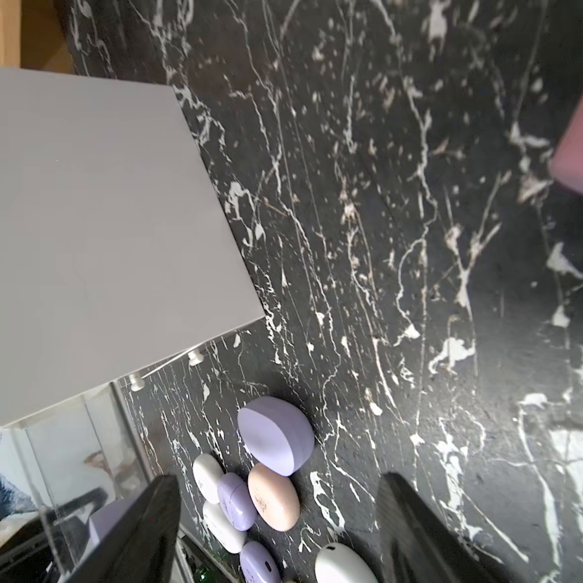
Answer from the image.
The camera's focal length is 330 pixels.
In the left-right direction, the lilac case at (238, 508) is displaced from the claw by 38 mm left.
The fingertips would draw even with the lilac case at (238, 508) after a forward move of 132 mm.
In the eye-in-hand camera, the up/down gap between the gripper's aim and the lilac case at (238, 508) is 209 mm down.
